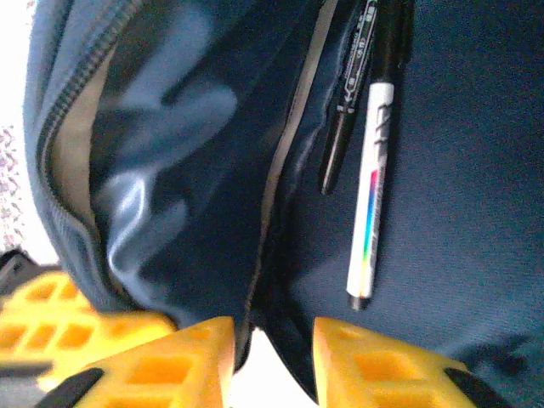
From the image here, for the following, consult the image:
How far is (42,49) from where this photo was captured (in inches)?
2.71

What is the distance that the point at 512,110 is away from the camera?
11.2cm

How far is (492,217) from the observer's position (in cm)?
11.9

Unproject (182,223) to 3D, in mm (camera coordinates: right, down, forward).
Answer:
(-28, 5, 106)

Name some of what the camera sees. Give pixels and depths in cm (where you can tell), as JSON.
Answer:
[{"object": "white marker", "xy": [372, 195], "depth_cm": 14.8}, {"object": "black pen", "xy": [347, 102]}, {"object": "bag", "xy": [170, 170], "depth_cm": 9.6}]

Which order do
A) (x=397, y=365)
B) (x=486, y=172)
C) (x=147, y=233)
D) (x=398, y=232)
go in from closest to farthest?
(x=397, y=365) → (x=147, y=233) → (x=486, y=172) → (x=398, y=232)

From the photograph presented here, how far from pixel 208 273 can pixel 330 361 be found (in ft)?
0.220

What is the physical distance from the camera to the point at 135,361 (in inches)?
2.60

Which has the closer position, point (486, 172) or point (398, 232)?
point (486, 172)

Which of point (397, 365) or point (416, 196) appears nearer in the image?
point (397, 365)

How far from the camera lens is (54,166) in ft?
0.274

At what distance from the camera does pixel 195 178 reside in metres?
0.106

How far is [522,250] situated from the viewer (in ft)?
0.370

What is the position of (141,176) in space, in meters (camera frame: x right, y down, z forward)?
(-0.036, -0.009, 0.092)

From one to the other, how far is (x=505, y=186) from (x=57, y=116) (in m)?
0.136

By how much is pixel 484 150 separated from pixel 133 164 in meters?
0.118

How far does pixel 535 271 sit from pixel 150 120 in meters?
0.130

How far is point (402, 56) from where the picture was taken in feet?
0.443
